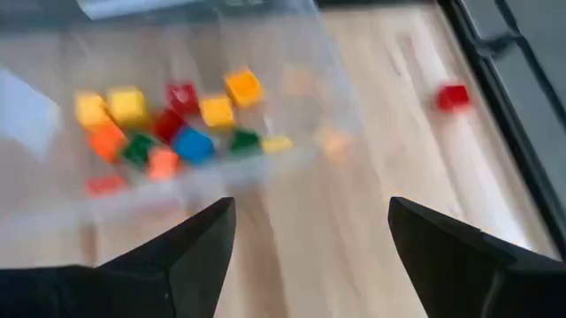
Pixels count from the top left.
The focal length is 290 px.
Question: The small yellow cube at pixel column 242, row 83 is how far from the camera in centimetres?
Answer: 34.4

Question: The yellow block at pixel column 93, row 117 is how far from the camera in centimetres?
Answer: 29.2

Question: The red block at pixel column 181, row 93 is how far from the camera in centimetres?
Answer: 33.3

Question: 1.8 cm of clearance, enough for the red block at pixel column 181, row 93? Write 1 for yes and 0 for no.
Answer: 0

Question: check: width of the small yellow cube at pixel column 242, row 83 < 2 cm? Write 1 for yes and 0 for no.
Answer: 0

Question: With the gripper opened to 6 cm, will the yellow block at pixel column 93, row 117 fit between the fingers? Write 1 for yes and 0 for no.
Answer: 1

